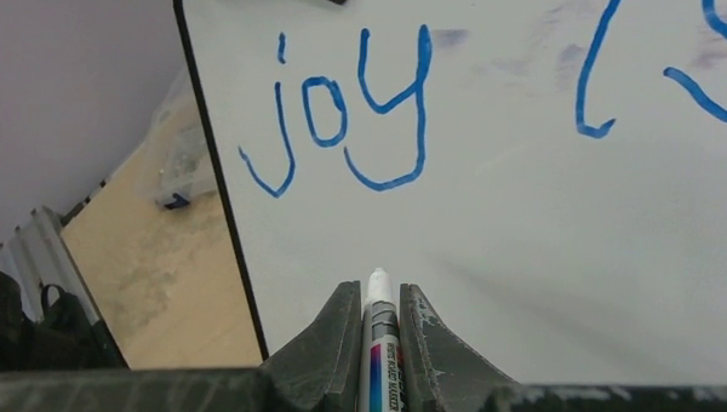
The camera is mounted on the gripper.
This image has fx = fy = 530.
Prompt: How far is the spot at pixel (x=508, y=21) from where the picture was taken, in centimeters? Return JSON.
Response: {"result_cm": 19.5}

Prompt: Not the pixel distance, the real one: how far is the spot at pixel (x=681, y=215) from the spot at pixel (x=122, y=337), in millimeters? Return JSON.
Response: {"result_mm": 503}

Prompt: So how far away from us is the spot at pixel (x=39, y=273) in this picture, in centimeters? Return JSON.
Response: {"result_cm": 64.5}

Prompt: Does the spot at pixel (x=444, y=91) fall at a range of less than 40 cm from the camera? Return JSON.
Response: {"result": true}

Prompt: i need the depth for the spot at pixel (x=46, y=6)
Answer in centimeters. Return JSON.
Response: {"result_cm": 62.1}

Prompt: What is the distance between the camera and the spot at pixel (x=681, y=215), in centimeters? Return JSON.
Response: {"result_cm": 18.9}

